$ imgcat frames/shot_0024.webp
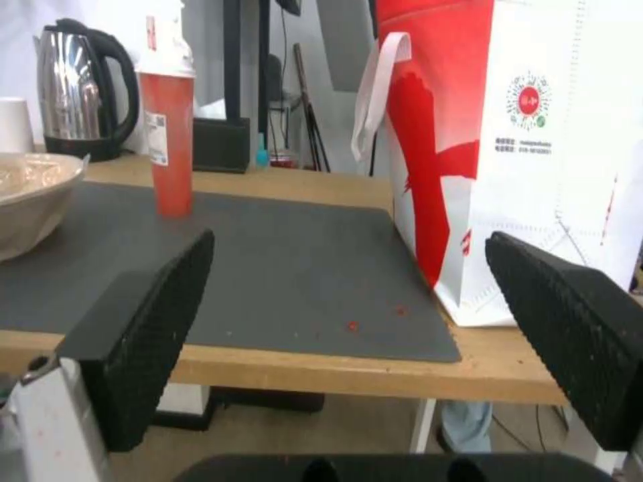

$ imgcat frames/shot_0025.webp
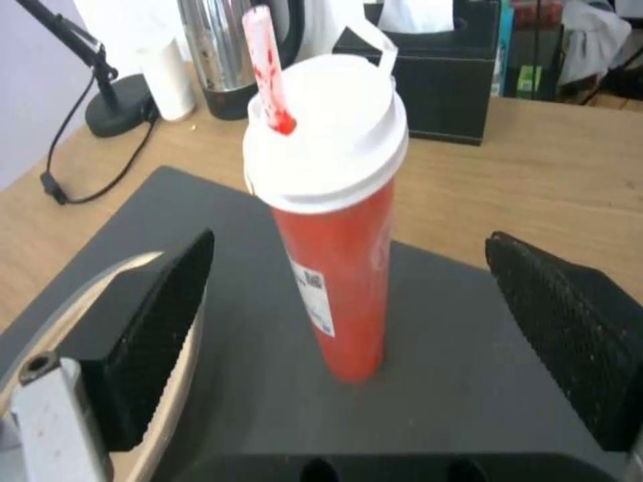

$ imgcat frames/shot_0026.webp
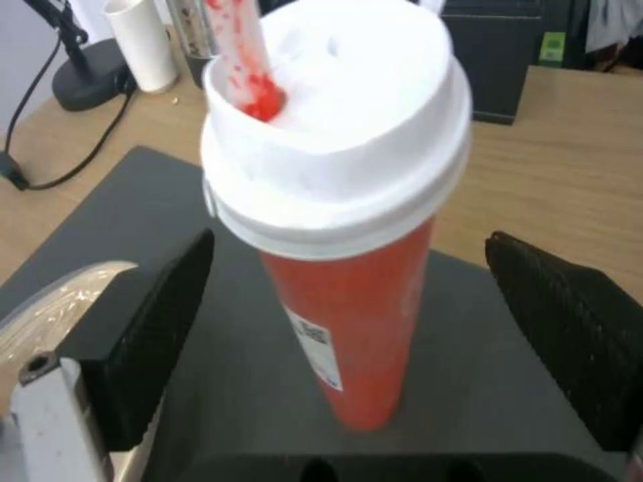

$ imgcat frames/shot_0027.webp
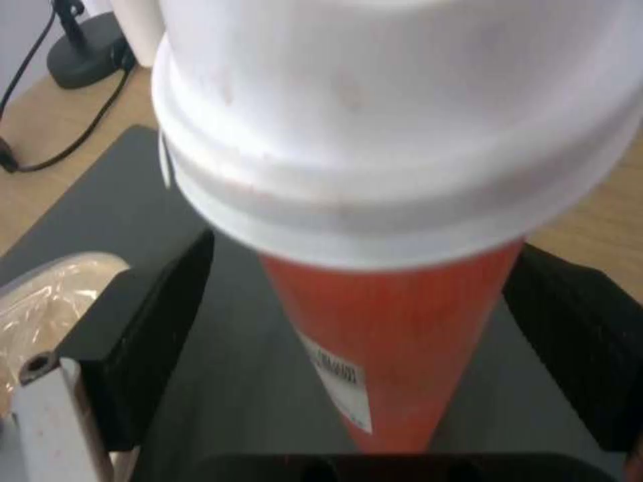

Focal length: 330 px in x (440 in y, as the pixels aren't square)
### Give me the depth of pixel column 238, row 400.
8.5 in

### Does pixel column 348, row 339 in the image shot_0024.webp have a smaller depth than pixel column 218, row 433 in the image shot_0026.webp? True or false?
False

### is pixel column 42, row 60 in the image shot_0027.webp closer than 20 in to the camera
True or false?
False

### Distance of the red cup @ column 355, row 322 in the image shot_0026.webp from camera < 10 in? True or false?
True

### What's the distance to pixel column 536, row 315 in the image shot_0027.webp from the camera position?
3.7 in

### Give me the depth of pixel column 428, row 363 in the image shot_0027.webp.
3.1 in

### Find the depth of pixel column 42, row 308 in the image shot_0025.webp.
15.3 in

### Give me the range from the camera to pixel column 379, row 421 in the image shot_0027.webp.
4.3 in

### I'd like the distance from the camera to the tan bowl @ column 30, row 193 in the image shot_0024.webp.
14.6 in

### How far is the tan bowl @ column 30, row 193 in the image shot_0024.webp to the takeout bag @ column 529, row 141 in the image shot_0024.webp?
21.9 in

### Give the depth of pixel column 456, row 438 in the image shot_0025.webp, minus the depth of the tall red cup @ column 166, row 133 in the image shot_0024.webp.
-10.3 in

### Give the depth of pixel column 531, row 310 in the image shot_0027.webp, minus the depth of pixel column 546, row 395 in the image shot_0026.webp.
-4.8 in

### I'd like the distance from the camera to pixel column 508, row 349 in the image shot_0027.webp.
7.9 in

